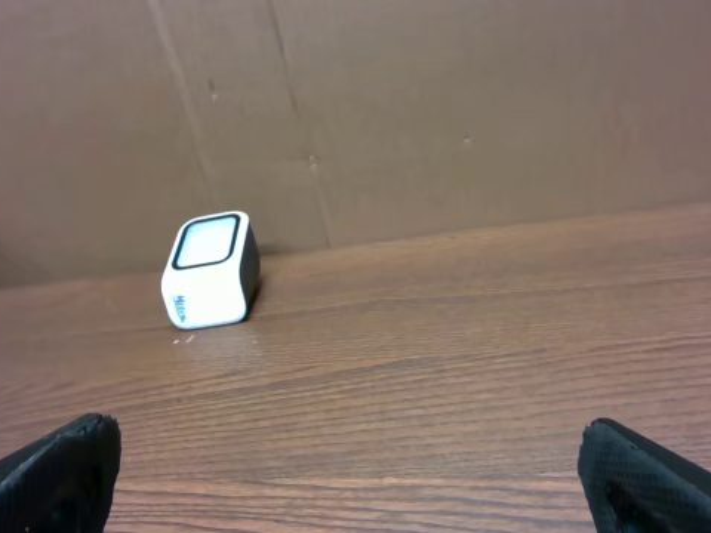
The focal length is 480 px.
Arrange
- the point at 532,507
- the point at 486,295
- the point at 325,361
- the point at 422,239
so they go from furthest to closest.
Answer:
the point at 422,239
the point at 486,295
the point at 325,361
the point at 532,507

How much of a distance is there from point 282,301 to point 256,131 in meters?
0.222

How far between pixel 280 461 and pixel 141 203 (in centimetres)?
48.3

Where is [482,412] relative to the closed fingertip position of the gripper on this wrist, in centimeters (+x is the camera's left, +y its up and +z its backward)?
(-8.9, -6.8, -24.2)

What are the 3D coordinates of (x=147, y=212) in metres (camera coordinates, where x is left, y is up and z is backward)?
(0.298, 0.077, -0.684)

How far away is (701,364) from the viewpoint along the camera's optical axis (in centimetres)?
33.3

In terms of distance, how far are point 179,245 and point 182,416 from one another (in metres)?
0.222

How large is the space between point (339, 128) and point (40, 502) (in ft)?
1.811

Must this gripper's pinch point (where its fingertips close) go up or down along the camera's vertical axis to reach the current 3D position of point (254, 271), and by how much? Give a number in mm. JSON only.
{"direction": "up", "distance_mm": 28}

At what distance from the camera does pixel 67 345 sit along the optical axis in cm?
55.6

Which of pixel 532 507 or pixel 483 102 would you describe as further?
pixel 483 102

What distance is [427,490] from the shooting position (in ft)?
0.951

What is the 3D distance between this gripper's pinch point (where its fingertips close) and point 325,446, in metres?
0.261

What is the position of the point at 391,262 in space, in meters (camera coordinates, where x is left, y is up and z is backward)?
(-0.043, 0.004, -0.575)

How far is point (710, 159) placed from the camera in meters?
0.533

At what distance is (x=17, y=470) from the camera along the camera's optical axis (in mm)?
69

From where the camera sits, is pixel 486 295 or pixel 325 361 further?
pixel 486 295

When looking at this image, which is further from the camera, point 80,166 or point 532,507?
point 80,166

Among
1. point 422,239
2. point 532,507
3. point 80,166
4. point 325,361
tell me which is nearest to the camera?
point 532,507

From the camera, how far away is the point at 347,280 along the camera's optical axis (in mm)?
558

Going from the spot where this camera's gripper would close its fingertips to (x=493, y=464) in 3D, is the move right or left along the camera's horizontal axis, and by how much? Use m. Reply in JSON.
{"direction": "right", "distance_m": 0.086}

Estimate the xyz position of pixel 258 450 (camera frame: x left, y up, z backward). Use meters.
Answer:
(0.070, -0.134, -0.347)

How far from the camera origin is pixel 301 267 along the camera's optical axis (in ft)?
2.029

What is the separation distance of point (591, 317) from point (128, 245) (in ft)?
2.060

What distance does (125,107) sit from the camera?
2.025 feet

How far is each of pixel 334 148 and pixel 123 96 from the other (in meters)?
0.280

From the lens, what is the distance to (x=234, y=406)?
39.7 centimetres
